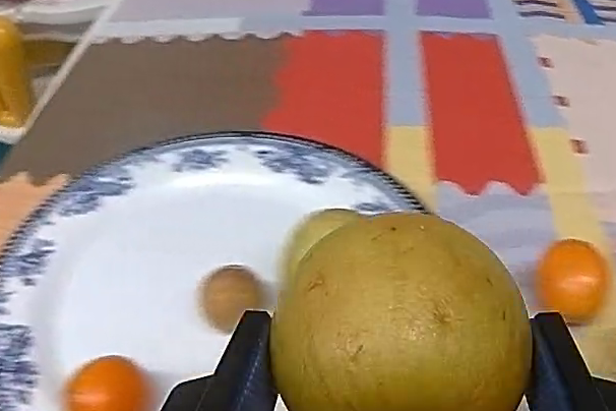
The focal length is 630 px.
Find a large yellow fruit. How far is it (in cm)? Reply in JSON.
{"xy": [404, 342], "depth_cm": 9.4}
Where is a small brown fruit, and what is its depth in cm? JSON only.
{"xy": [231, 293], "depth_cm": 24.0}
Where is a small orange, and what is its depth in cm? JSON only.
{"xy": [106, 395], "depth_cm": 19.3}
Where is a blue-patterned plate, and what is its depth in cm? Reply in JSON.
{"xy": [124, 189], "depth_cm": 30.5}
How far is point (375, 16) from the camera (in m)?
0.487
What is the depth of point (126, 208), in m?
0.299
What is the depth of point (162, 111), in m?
0.377
